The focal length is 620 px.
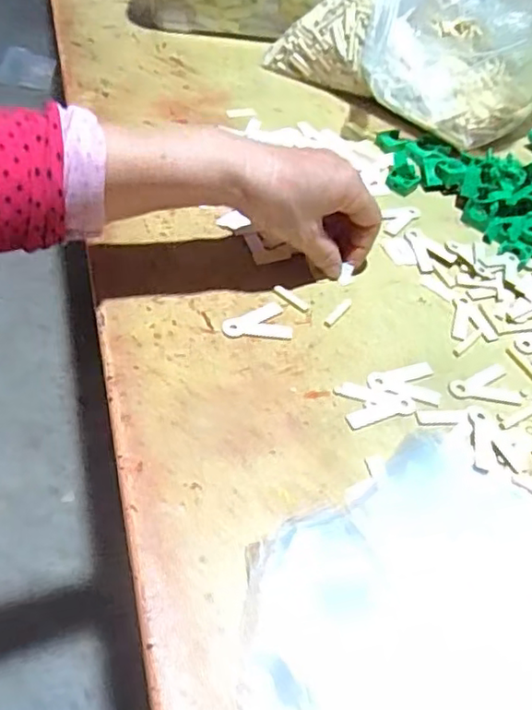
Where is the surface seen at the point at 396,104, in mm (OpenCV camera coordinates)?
(120, -232, 563)

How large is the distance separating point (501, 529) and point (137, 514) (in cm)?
19.1

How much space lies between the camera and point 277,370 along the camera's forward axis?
1.308ft

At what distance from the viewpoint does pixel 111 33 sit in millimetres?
673

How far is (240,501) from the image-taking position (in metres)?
0.338

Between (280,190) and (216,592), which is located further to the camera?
(280,190)

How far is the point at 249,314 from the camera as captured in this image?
42.3 cm

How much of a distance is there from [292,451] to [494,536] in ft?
0.380

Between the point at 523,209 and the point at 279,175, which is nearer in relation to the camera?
the point at 279,175

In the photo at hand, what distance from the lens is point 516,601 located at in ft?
1.006

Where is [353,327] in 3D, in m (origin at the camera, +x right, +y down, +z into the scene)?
(0.061, -0.019, 0.430)

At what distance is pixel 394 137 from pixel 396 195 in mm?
85

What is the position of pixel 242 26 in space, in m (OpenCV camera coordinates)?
(-0.027, -0.374, 0.686)

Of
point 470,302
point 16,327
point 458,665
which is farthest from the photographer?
point 16,327

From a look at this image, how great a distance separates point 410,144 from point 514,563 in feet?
1.301

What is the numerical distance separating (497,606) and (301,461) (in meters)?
0.121

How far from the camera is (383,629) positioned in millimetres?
295

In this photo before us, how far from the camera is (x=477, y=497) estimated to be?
0.347 meters

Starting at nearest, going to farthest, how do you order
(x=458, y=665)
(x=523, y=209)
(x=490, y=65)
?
(x=458, y=665)
(x=523, y=209)
(x=490, y=65)

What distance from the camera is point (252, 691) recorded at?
0.278 metres

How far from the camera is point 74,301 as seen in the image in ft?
4.255

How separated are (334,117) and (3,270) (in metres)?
0.966

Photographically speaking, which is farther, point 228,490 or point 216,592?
point 228,490
